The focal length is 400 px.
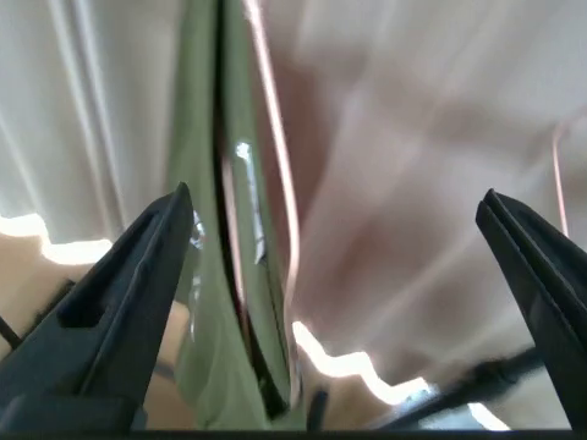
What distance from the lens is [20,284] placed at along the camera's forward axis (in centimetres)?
96.3

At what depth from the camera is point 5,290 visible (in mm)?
949

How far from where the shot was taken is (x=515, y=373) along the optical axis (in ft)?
1.06

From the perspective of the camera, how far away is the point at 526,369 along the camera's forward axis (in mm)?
319

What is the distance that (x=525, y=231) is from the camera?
12.2cm

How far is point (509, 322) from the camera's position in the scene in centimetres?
68.4

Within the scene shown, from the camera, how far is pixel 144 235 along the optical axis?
0.13 metres
